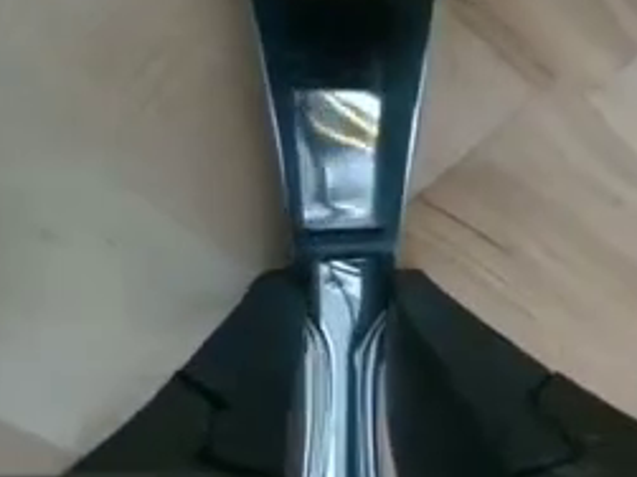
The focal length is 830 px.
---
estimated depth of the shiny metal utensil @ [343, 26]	8.4cm
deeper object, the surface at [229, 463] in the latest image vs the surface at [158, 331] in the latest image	the surface at [158, 331] in the latest image
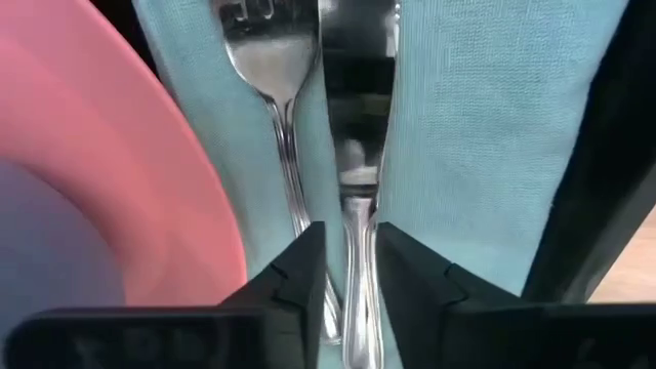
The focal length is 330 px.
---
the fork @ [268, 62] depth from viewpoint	8.1cm
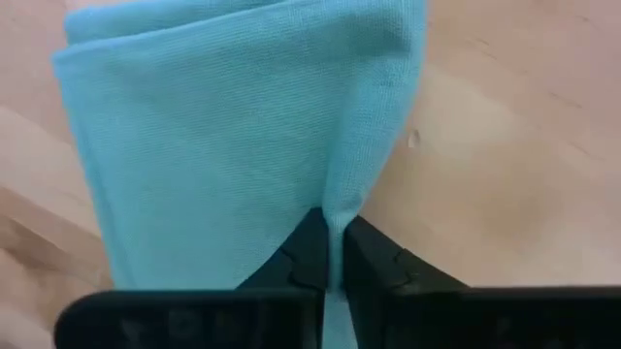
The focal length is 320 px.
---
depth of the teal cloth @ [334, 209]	9.8cm
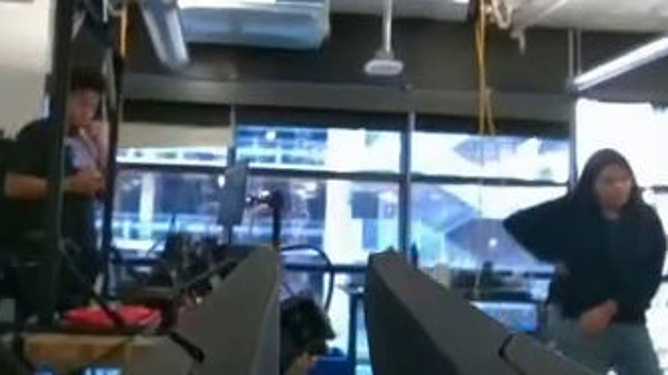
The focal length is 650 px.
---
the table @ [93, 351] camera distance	162.4cm
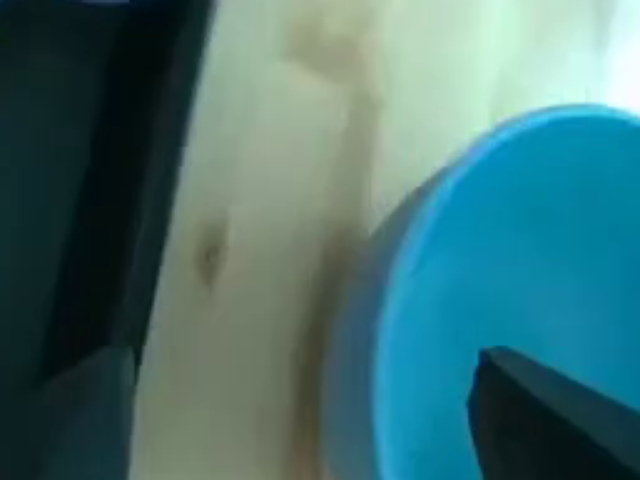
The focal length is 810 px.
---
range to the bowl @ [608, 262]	28.1cm
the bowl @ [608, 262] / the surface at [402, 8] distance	11.1cm
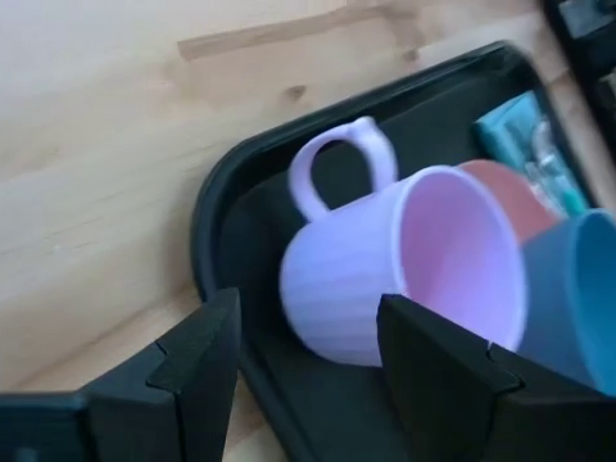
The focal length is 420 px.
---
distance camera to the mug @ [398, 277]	15.0cm
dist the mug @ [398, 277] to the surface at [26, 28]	19.1cm
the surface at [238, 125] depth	23.4cm
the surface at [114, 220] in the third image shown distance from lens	11.3cm
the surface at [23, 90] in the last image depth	16.8cm
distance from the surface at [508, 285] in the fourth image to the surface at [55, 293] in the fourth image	351.2cm
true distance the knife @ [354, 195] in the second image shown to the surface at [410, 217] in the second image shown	2.3cm
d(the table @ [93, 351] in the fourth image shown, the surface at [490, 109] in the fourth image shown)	397.1cm
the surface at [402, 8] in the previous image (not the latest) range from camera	28.2cm
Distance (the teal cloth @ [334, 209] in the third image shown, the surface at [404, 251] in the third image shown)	2.9cm
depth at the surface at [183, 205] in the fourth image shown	466.6cm
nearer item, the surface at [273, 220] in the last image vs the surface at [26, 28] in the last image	the surface at [26, 28] in the last image
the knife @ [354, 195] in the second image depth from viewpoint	10.3cm
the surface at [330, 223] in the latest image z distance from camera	19.1cm
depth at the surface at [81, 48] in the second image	8.2cm
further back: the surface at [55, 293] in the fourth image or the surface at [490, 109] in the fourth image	the surface at [490, 109] in the fourth image
